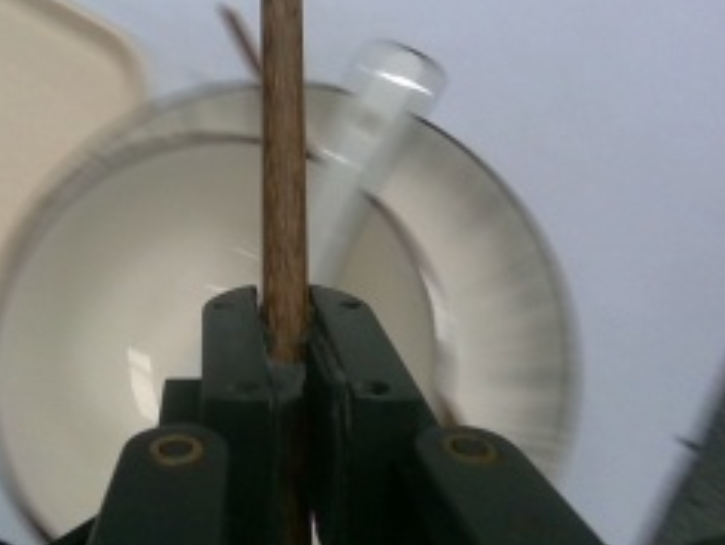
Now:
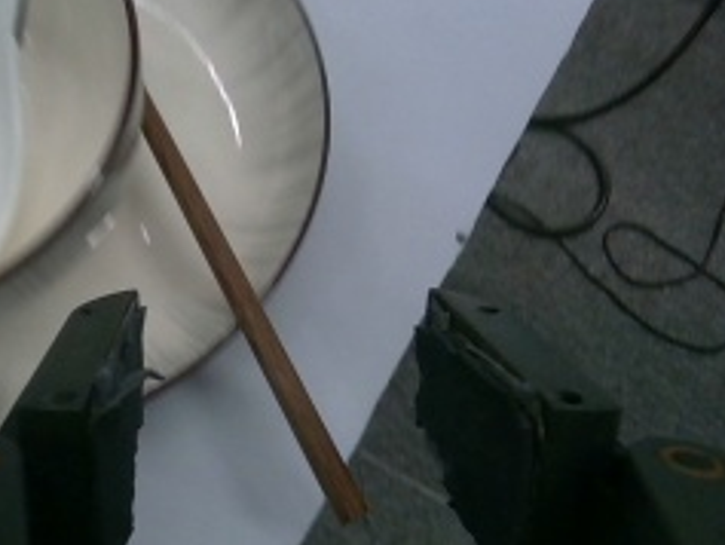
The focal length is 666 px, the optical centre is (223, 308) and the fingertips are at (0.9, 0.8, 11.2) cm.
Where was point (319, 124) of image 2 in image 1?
[561, 351]
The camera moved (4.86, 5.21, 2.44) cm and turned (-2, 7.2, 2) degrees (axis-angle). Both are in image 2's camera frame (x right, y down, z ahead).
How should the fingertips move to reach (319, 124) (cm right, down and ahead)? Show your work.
Match in image 1: (561, 351)
Lens distortion: small
With the camera's turn undone = (561, 351) rotated by (2, -7.2, -2) degrees = (462, 316)
Shift in y = 316 - 124 = 192 px
Pixels from centre = 316 - 308 = 8 px
Depth = (focal length * move down - pixels from centre * move ahead) / shift = (666 * 5.21 - 8 * 2.44) / 192 = (3469.86 - 19.52) / 192 = 3450.34 / 192 = 18.0 cm
Right of the camera = (x - centre x) * depth / focal length = (319 - 223) * 18.0 / 666 = 2.6 cm
Down from the camera = (y - centre y) * depth / focal length = (124 - 308) * 18.0 / 666 = -5.0 cm
From the fingertips = (right, down, depth) - fingertips = (2.6, -5.0, 18.0) - (0.9, 0.8, 11.2) = (1.7, -5.8, 6.8) cm
Is that point where the fingertips would close? no
